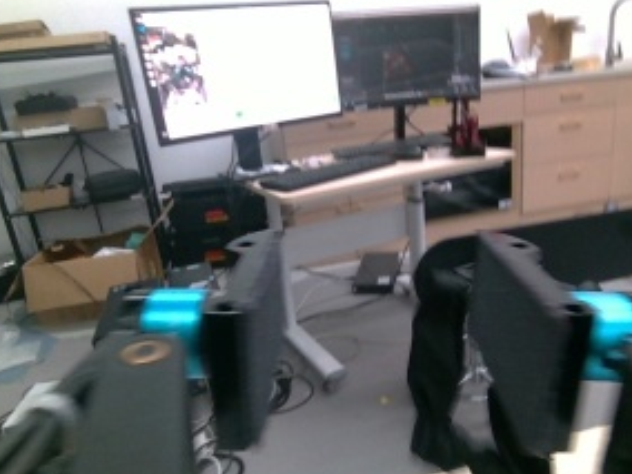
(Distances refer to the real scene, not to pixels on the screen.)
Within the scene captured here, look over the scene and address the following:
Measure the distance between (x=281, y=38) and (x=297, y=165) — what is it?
385 mm

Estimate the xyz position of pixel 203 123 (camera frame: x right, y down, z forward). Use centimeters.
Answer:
(-32.8, -33.1, 143.1)

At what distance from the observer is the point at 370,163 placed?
1450 mm

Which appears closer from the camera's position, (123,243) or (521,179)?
(123,243)

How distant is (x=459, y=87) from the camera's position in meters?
1.71

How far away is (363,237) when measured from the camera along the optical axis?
71.97 inches

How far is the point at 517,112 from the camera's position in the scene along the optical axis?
2522mm

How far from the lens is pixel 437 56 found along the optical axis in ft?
5.51

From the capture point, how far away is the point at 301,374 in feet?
5.45

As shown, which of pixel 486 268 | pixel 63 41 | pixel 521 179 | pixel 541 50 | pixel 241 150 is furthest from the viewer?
pixel 541 50

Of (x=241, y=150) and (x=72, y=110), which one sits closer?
(x=241, y=150)

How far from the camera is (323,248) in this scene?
5.746 ft

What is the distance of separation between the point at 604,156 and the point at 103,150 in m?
2.84

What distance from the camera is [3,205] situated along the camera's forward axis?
238.1 centimetres

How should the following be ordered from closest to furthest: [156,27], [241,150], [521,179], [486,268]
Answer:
[486,268] < [156,27] < [241,150] < [521,179]

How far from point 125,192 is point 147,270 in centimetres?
53.0

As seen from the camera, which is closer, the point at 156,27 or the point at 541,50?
the point at 156,27

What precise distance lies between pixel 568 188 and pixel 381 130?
46.66 inches

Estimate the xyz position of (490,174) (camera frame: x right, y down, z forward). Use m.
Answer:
(0.961, -0.342, 2.635)

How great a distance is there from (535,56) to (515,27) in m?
0.22

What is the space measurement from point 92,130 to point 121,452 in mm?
2739

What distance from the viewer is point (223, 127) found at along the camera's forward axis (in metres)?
1.46

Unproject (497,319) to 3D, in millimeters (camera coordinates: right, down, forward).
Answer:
(41, 19, 108)
